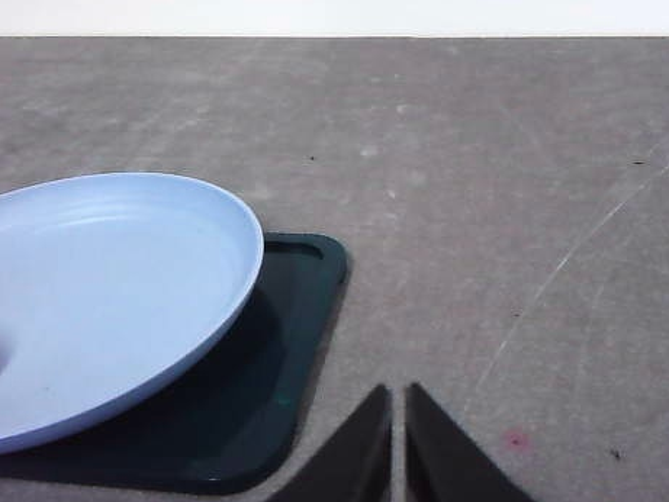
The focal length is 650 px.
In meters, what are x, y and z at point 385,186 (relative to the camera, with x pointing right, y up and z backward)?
(0.033, 0.042, -0.426)

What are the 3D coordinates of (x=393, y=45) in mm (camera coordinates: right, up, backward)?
(61, 211, -669)

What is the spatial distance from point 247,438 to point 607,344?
163 millimetres

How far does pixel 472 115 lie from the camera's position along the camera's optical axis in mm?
511

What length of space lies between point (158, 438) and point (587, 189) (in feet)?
0.949

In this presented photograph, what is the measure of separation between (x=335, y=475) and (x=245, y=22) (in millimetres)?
691

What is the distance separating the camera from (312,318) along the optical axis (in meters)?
0.312

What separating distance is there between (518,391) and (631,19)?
518 mm

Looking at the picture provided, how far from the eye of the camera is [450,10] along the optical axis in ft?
2.188

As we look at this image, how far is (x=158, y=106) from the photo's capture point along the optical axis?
0.568 metres

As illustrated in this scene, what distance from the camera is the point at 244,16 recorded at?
2.332ft

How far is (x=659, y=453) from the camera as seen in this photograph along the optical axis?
0.784 ft

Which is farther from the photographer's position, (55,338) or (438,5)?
(438,5)

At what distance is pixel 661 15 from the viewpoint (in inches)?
24.81

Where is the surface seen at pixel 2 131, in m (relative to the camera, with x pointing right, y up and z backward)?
(-0.259, 0.094, -0.543)

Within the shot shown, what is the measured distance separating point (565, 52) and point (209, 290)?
458mm

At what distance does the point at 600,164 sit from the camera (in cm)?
43.0

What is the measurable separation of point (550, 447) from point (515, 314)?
0.261ft

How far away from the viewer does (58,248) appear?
37.0 cm

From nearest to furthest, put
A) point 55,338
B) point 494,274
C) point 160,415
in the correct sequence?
point 160,415, point 55,338, point 494,274

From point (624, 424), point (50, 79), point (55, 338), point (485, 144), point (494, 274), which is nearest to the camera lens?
point (624, 424)

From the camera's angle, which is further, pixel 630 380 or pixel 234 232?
pixel 234 232

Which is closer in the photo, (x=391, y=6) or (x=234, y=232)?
(x=234, y=232)
